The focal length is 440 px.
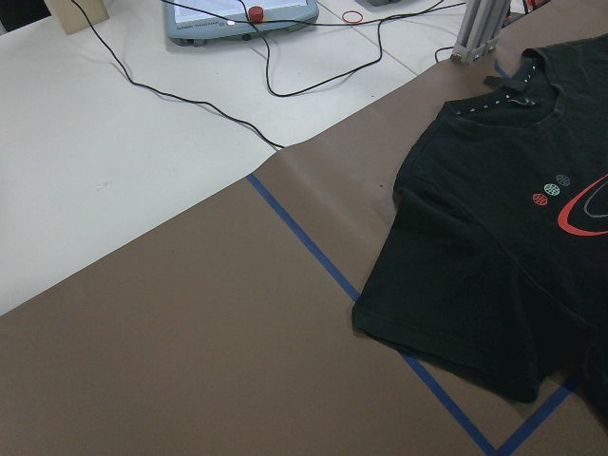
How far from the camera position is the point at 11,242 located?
2.071 ft

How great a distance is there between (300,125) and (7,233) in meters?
0.47

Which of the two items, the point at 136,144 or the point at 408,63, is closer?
the point at 136,144

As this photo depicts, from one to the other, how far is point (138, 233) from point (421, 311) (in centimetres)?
40.8

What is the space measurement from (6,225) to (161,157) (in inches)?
9.66

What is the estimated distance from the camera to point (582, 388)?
0.41m

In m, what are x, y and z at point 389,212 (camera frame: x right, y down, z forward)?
(0.101, -0.022, 0.524)

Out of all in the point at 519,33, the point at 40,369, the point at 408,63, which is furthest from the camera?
the point at 408,63

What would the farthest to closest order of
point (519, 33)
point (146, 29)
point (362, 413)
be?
point (146, 29)
point (519, 33)
point (362, 413)

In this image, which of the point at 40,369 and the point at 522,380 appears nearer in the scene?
the point at 522,380

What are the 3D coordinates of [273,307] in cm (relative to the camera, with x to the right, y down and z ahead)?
(-3.3, 8.1, 46.4)

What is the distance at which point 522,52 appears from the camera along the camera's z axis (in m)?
0.66

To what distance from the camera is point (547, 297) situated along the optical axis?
1.465 ft

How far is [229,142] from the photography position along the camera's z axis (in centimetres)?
72.8

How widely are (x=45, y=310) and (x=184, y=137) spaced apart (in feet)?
1.21

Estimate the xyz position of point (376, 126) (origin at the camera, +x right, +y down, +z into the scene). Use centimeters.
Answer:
(9.7, -14.0, 59.6)

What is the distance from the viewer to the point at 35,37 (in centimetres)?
88.8

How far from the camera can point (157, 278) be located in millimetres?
484

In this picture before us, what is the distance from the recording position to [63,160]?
71.3cm

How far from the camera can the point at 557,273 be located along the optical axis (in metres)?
0.47

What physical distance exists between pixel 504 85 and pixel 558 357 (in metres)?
0.38

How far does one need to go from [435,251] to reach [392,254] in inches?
1.84

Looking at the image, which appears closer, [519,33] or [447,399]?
[447,399]
